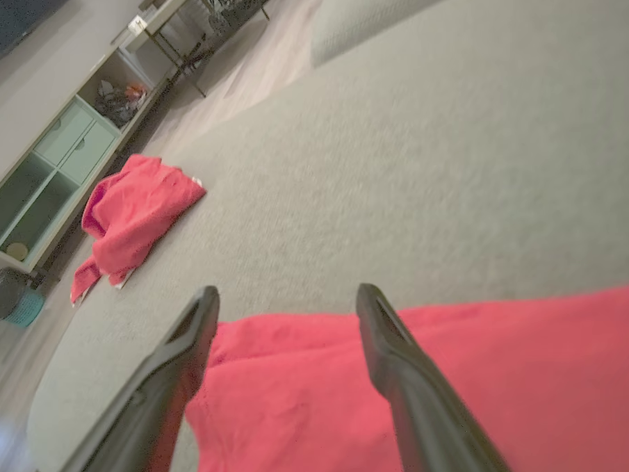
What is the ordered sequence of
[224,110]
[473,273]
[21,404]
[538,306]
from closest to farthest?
1. [538,306]
2. [473,273]
3. [21,404]
4. [224,110]

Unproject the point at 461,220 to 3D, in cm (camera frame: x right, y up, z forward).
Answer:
(7.0, 0.7, 17.3)

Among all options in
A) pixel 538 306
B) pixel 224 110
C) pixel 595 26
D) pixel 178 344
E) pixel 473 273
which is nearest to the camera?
pixel 178 344

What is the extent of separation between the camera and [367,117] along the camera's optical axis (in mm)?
267

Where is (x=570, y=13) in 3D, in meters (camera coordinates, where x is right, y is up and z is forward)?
(0.153, 0.132, 0.212)

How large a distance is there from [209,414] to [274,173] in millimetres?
197

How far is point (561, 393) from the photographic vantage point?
105mm

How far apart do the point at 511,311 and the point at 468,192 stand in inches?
2.81

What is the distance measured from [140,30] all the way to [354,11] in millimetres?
1803

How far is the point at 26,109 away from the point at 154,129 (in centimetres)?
73.6

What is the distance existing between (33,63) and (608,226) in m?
2.68

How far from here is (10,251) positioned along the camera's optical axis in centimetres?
176.2

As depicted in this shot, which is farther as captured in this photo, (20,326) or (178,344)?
(20,326)

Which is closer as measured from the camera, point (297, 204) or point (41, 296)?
point (297, 204)

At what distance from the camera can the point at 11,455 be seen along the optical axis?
1.09 m

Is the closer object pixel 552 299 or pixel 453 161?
pixel 552 299

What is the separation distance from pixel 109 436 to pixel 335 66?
37.2 cm

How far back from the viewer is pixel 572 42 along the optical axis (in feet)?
0.65

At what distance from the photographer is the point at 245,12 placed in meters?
2.31

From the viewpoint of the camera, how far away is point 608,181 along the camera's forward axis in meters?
0.15

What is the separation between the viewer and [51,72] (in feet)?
6.33

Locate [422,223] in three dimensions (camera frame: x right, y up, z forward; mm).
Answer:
(55, 6, 185)

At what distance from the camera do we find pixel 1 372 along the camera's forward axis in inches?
60.07
